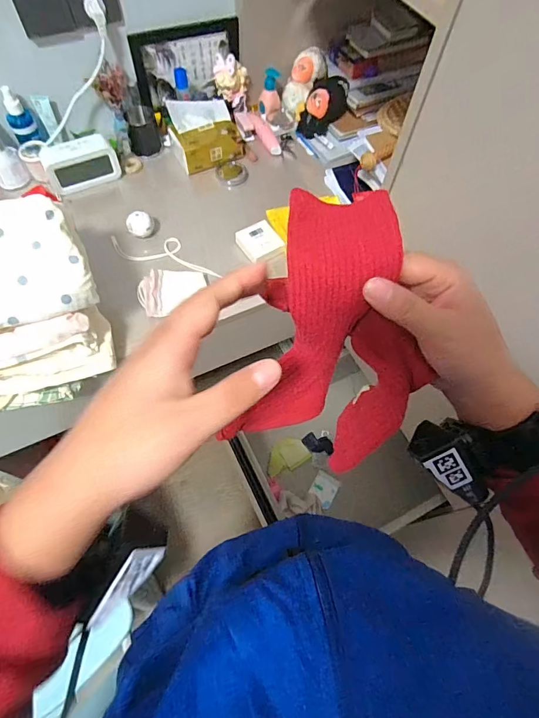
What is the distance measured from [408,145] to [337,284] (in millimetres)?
425

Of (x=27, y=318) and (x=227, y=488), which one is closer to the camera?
(x=27, y=318)

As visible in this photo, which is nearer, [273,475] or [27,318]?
[27,318]

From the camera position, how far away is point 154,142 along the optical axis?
0.874 m

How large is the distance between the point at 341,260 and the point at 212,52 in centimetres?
88.2

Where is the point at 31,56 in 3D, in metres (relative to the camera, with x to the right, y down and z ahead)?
(-0.449, -0.573, 0.760)

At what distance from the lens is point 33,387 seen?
0.625 metres

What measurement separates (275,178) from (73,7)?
0.458m

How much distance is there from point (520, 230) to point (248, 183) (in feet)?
1.961

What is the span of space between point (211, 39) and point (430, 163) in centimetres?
61.6

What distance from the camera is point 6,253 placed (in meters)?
0.520

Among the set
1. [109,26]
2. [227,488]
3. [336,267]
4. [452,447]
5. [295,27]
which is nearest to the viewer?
[336,267]

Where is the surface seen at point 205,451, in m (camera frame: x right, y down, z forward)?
(-0.210, 0.302, 1.314)

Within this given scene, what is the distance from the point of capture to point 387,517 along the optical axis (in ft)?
3.050

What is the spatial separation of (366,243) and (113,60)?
0.845 metres

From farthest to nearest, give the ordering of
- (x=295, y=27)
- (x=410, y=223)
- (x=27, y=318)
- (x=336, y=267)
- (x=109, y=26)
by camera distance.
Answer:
1. (x=295, y=27)
2. (x=109, y=26)
3. (x=410, y=223)
4. (x=27, y=318)
5. (x=336, y=267)

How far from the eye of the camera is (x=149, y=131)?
0.856 m

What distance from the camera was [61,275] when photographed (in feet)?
1.734

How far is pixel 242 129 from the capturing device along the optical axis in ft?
2.993

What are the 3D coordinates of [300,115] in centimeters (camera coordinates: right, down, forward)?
(7.2, -55.6, 91.6)

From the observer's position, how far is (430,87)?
19.08 inches

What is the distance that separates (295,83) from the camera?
913mm

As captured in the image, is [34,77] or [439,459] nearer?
[439,459]
